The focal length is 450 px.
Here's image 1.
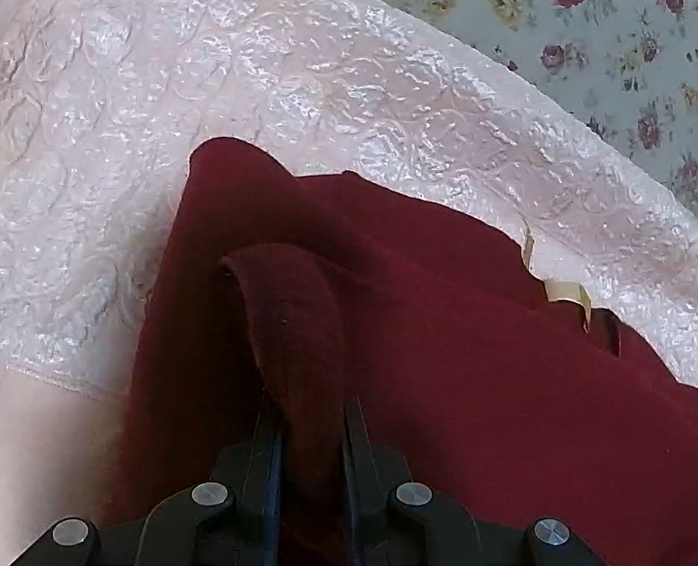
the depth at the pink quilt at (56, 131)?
Roughly 16.3 cm
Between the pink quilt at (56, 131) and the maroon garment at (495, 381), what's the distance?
Roughly 21.4 cm
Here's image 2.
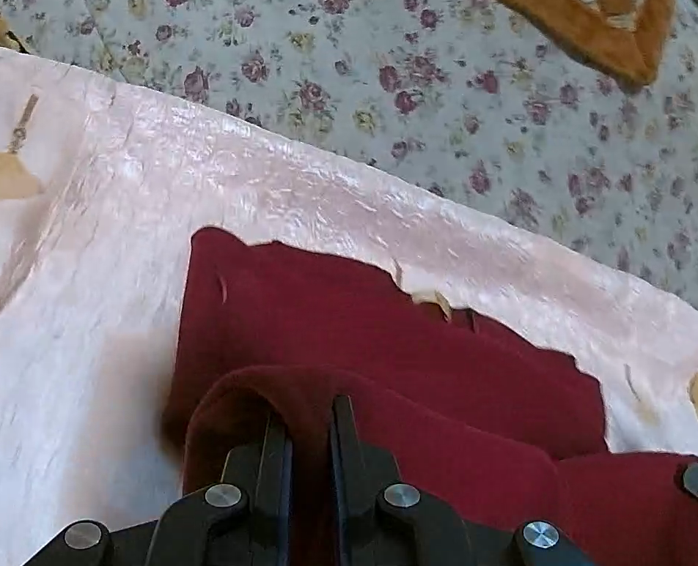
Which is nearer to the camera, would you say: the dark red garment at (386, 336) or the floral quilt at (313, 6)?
The dark red garment
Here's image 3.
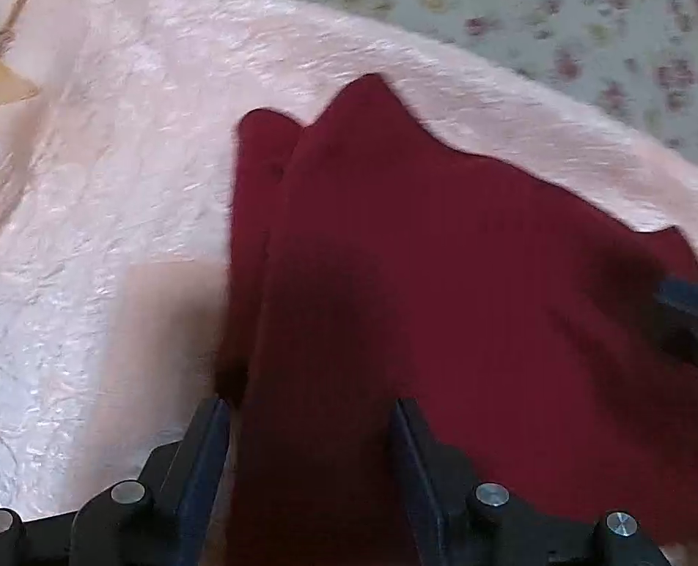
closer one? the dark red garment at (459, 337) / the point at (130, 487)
The point at (130, 487)
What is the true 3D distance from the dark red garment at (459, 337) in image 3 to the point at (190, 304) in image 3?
Roughly 10.6 cm
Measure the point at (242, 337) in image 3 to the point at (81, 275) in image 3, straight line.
Roughly 8.3 cm
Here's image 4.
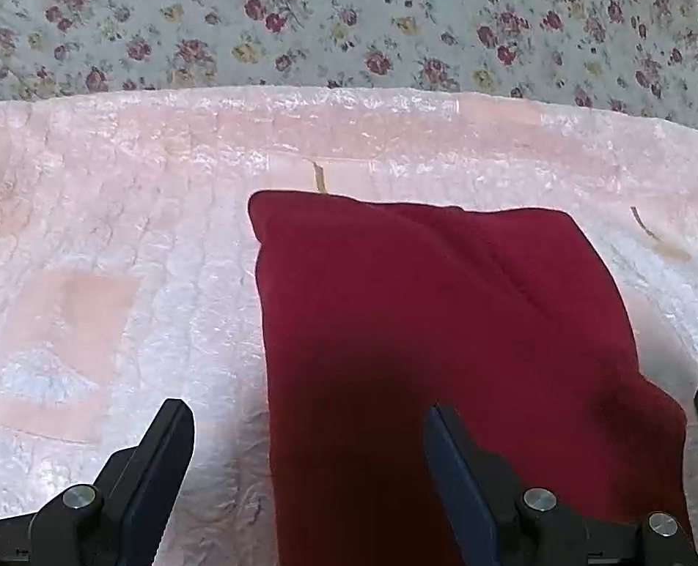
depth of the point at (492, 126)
Roughly 43.2 cm
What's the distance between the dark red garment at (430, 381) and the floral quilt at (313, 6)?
Roughly 41.5 cm
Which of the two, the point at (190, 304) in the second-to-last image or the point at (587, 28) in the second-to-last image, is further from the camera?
The point at (587, 28) in the second-to-last image
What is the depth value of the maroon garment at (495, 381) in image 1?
Roughly 16.5 cm
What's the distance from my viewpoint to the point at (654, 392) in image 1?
Roughly 21.4 cm
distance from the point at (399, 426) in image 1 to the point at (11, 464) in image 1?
Roughly 12.0 cm
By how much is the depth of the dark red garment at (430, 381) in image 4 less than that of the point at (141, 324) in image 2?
10.4 cm
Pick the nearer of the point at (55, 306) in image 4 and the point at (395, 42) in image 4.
The point at (55, 306) in image 4
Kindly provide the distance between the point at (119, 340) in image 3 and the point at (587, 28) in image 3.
Roughly 44.4 cm
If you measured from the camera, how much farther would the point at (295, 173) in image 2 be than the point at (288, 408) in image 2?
Roughly 28.0 cm
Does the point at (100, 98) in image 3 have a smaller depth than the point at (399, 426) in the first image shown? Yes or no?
No
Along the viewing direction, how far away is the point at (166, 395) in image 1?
Roughly 10.8 cm
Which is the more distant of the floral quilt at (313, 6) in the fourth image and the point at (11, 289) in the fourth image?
The floral quilt at (313, 6) in the fourth image
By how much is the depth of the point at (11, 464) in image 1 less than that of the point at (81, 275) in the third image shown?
7.9 cm
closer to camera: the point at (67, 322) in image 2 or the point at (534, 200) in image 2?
The point at (67, 322) in image 2
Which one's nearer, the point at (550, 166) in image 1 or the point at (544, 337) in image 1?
The point at (544, 337) in image 1
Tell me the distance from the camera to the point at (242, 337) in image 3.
Roughly 16.2 cm
